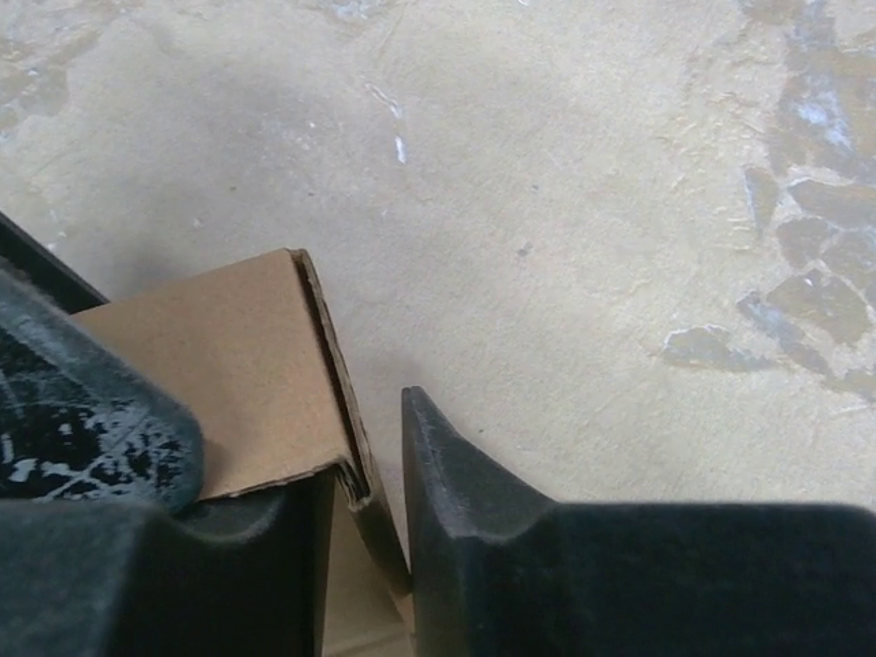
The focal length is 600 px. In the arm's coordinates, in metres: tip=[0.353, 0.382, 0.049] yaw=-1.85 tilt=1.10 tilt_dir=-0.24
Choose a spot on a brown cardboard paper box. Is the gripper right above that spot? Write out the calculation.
Brown cardboard paper box: pixel (225, 336)
Where the gripper would land: (368, 398)
Error right in the image ≈ -0.018 m
Error up in the image ≈ 0.003 m
Image right, in the arm's axes = (cos(yaw), sin(yaw)) = (cos(-1.85), sin(-1.85)) = (-0.276, -0.961)
Image up, in the arm's axes = (-sin(yaw), cos(yaw)) = (0.961, -0.276)
Move = error right × image right + error up × image up = -0.018 × (-0.276, -0.961) + 0.003 × (0.961, -0.276) = (0.008, 0.016) m
Goal = tip + move = (0.353, 0.382) + (0.008, 0.016) = (0.361, 0.398) m
Distance to move = √(0.008² + 0.016²) = 0.018 m
Lined up (within 0.02 m)? 0.018 < 0.02, so yes
